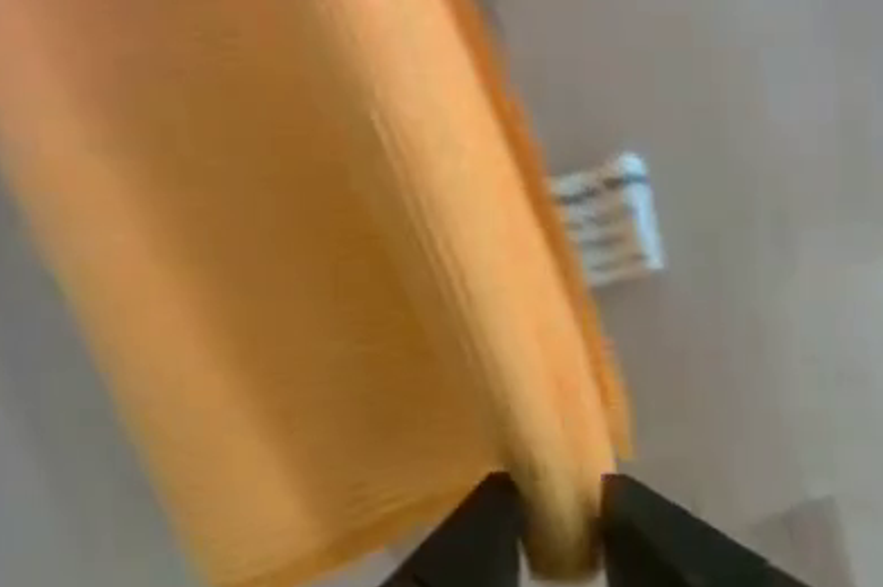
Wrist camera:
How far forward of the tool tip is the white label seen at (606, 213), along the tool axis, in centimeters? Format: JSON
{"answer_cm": 5.3}
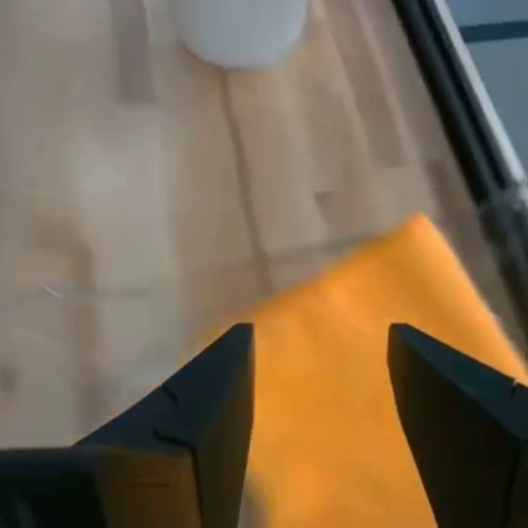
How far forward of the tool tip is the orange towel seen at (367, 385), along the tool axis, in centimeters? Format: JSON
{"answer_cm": 11.2}
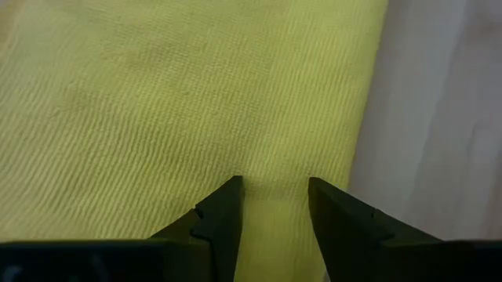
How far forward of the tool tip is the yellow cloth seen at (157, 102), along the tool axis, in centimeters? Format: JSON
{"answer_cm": 1.0}
